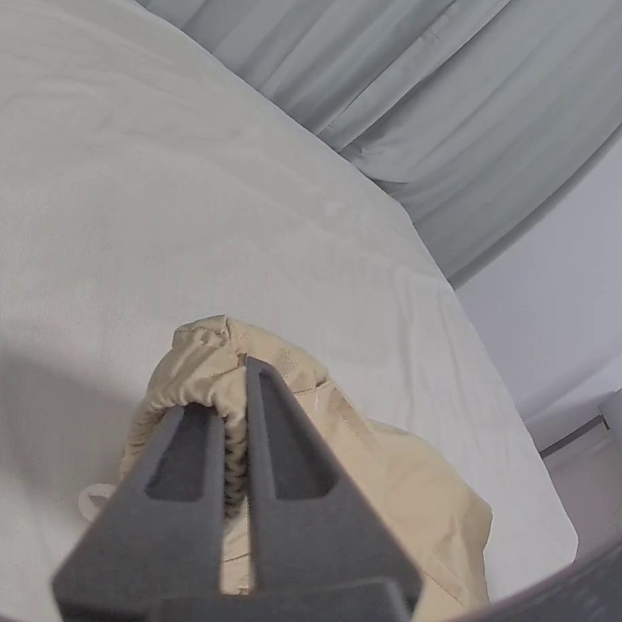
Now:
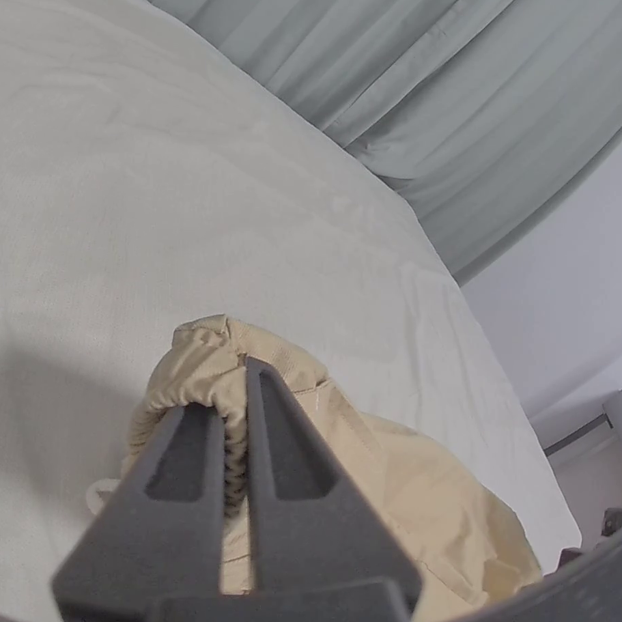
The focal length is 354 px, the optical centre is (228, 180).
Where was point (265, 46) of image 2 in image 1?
[259, 51]
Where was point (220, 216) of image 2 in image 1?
[211, 222]
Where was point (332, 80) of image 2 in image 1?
[326, 84]
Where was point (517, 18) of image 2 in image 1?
[511, 22]
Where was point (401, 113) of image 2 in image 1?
[394, 117]
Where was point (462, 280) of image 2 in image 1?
[457, 284]
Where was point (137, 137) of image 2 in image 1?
[129, 144]
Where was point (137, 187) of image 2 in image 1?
[129, 194]
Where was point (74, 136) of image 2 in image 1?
[67, 143]
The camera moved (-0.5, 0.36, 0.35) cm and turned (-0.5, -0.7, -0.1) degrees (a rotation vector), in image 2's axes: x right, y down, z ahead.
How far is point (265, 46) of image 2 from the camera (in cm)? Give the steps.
Same point in image 1: (259, 51)
Lens distortion: small
Corrected for the turn = (259, 51) rotated by (0.5, 0.7, 0.1) degrees = (264, 47)
Parallax in x = 264 - 265 = -1 px, too small to triangulate
Depth ≈ 111.9 cm
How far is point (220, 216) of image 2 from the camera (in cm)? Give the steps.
Same point in image 1: (211, 222)
Lens distortion: small
Corrected for the turn = (211, 222) rotated by (0.5, 0.7, 0.1) degrees = (215, 219)
Parallax in x = 215 - 220 = -5 px, too small to triangulate
Depth ≈ 40.6 cm
